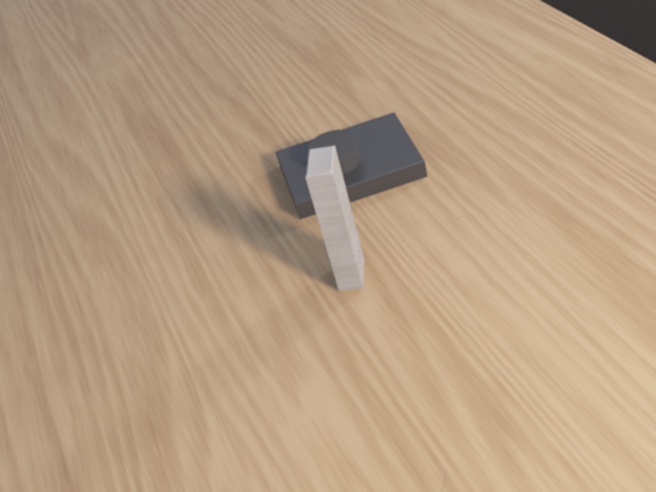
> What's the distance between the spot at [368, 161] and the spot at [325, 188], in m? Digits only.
0.11
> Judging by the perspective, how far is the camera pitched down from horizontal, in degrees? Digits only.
41
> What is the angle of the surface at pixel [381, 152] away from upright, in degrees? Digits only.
90
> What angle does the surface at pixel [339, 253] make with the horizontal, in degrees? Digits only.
90
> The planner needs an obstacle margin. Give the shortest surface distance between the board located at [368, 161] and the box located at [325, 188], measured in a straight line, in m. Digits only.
0.05
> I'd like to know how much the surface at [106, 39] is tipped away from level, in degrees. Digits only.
0
